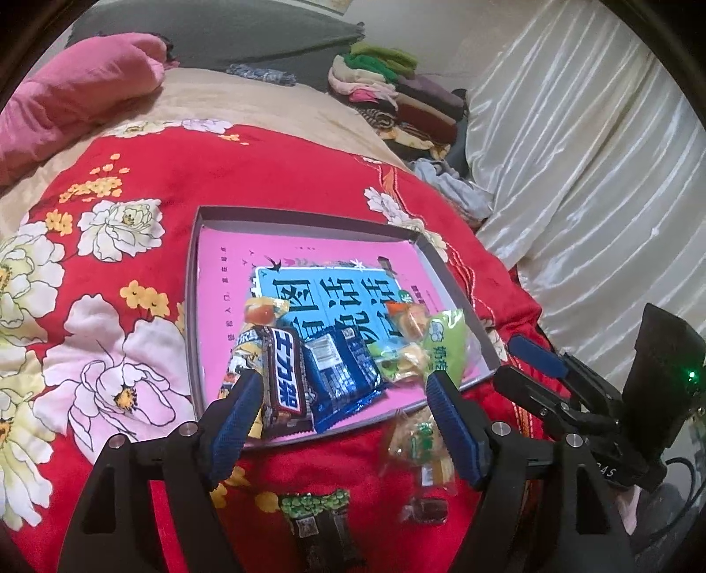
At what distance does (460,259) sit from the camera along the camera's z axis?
0.44 m

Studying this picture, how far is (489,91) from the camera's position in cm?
126.4

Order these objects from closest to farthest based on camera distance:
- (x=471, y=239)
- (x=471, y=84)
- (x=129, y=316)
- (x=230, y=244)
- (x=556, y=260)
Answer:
1. (x=129, y=316)
2. (x=230, y=244)
3. (x=471, y=239)
4. (x=556, y=260)
5. (x=471, y=84)

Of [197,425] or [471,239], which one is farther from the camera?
[471,239]

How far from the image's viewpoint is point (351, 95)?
4.244 feet

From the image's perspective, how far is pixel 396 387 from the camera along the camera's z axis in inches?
9.28

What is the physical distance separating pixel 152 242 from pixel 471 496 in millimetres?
391

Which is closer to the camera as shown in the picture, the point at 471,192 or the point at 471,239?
the point at 471,239

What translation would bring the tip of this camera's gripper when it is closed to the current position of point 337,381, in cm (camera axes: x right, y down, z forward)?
(-0.7, 2.3, 6.3)

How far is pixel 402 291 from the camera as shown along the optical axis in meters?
0.33

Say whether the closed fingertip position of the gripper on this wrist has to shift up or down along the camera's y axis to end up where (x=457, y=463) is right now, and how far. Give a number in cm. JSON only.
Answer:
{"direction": "down", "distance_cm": 1.9}

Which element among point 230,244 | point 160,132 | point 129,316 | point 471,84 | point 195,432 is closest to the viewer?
point 195,432

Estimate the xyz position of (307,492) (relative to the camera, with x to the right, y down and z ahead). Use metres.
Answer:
(-0.027, 0.129, 0.151)

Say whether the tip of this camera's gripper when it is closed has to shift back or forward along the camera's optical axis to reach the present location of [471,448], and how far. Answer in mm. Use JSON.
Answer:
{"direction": "back", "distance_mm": 63}

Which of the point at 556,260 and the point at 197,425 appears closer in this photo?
the point at 197,425

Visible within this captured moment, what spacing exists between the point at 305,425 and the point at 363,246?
0.782 feet

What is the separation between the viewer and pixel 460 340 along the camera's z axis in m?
0.23

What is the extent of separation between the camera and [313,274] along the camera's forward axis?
0.28m

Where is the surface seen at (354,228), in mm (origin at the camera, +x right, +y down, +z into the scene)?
(9, -95, 340)

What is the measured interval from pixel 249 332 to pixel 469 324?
0.26m

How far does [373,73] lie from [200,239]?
5.558 feet

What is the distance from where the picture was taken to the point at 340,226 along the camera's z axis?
331 millimetres

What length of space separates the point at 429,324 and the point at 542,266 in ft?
5.10

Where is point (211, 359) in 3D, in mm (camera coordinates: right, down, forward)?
(-101, 43, 182)

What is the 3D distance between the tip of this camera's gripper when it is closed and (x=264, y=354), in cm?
7.0

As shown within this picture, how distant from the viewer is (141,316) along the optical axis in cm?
15.7

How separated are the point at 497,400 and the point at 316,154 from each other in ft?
1.76
